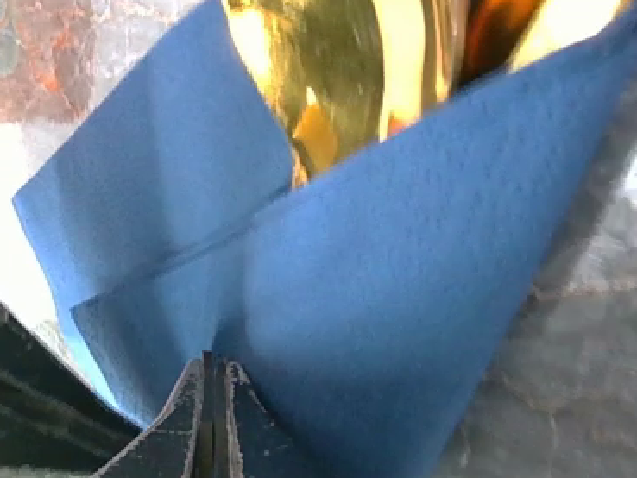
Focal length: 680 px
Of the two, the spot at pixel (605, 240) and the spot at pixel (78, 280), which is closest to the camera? The spot at pixel (605, 240)
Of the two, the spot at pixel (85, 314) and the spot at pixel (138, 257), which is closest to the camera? The spot at pixel (138, 257)
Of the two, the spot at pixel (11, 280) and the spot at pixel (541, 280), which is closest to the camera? The spot at pixel (541, 280)
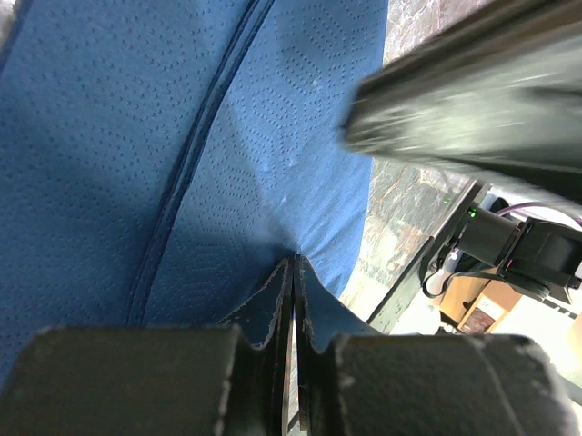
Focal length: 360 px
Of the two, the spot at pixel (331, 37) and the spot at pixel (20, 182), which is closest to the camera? The spot at pixel (20, 182)
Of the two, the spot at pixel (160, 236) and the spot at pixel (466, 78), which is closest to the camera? The spot at pixel (466, 78)
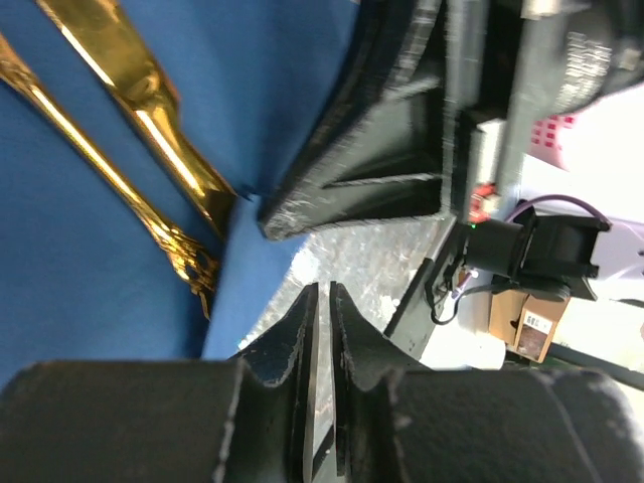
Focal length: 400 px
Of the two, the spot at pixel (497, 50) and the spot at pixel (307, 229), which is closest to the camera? The spot at pixel (497, 50)
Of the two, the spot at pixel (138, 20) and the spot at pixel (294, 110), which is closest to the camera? The spot at pixel (138, 20)
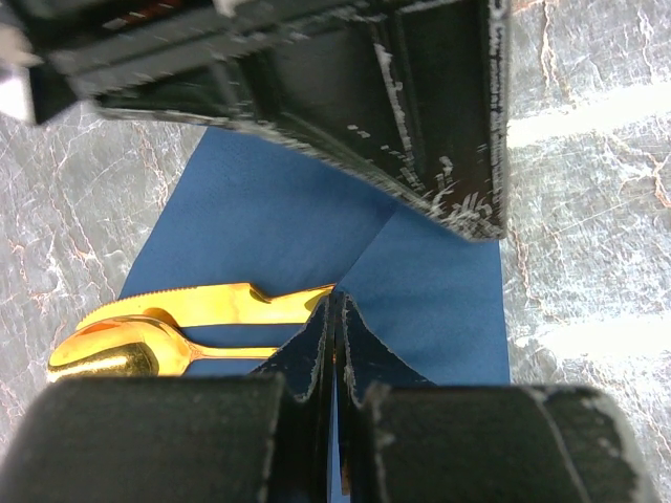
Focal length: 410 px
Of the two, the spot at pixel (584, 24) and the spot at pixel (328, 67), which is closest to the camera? The spot at pixel (328, 67)
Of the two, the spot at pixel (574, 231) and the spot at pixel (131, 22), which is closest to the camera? The spot at pixel (131, 22)
